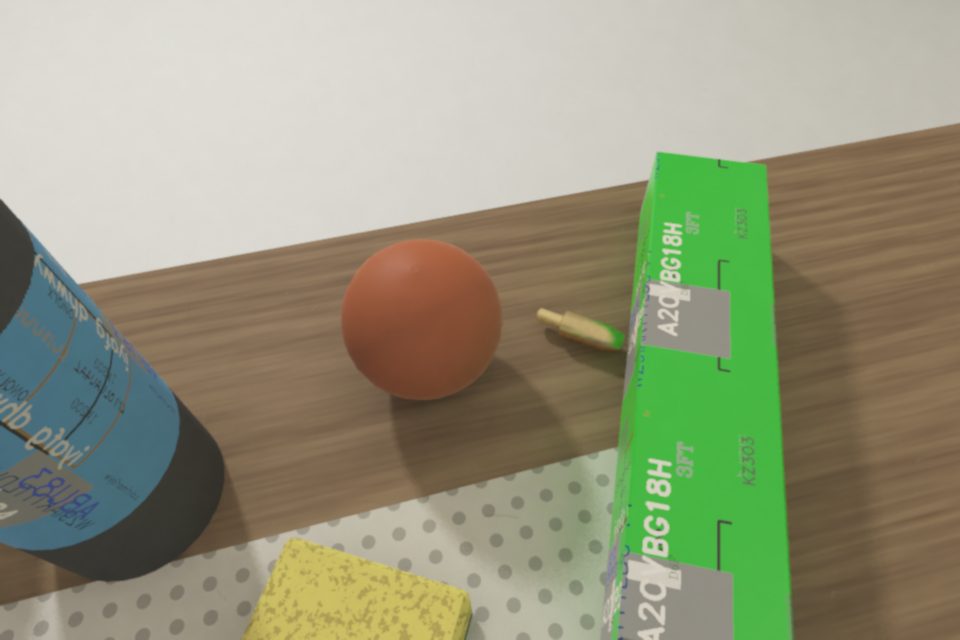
- Range to the ball at pixel x=421, y=319 (cm)? Reply in plain English.
- About 20 cm.
- Are the camera and the point at x=691, y=599 separated by more than 10 cm? Reply YES or NO.
- YES
- What distance separates the plug at pixel x=583, y=330 from the camera (cm)? Reply in plain English.
- I'd say 25 cm.
- Tell me how far into the scene the point at x=582, y=467 sits, measured from the camera. [cm] Reply in plain English.
- Approximately 23 cm.
- closer one? the point at x=637, y=443 / the point at x=908, y=122
Reply in plain English.
- The point at x=637, y=443 is closest.
- In three-dimensional space, how far apart are the point at x=210, y=572 and the ball at pixel x=421, y=319 (cm)? Reply in plain English.
- About 11 cm.
